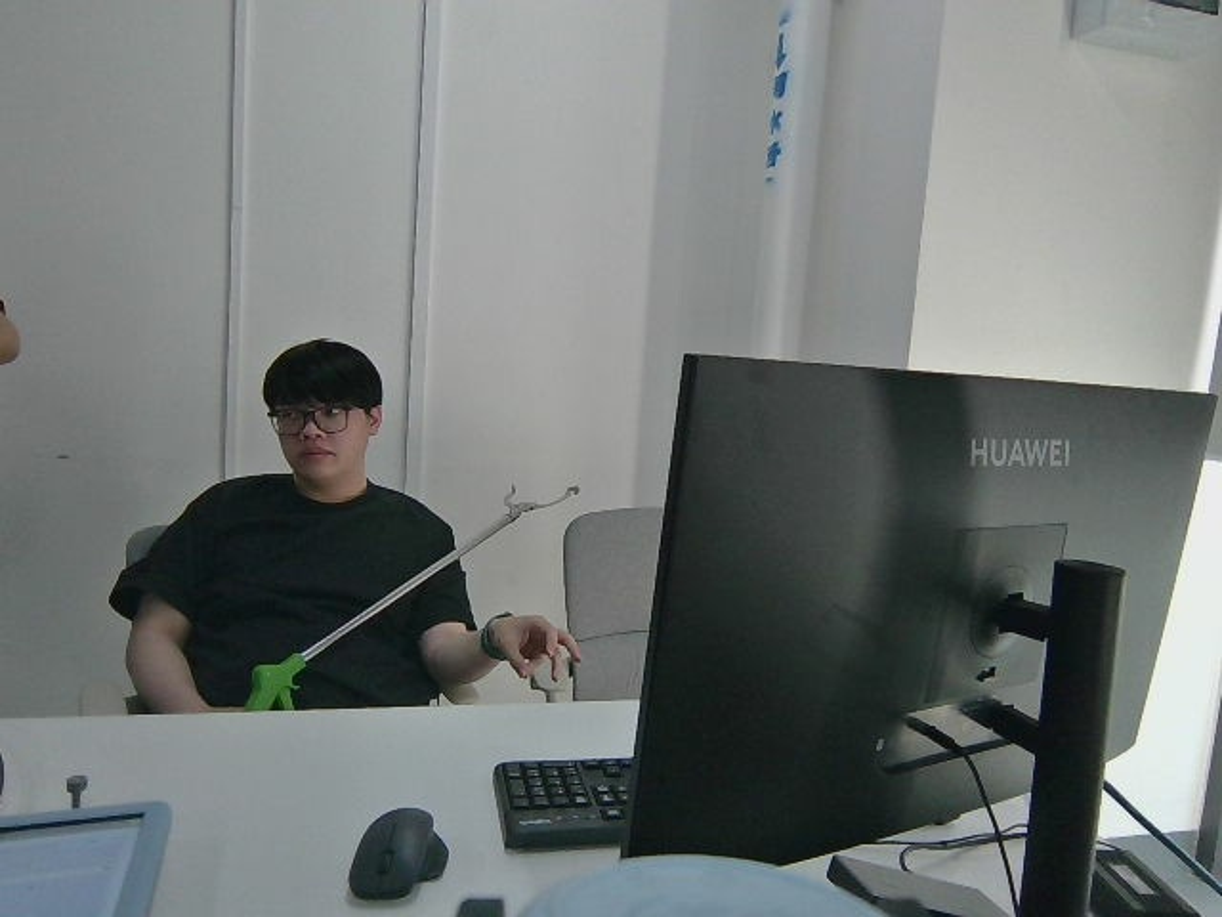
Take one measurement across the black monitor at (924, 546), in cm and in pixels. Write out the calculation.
Actual size ≈ 31.2 cm
Edge pixels: (902, 830), (938, 373)
Size in the image = √((938 − 902)² + (830 − 373)²) = 458 px
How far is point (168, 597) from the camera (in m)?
1.418
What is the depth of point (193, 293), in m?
2.067
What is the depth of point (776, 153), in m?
2.008
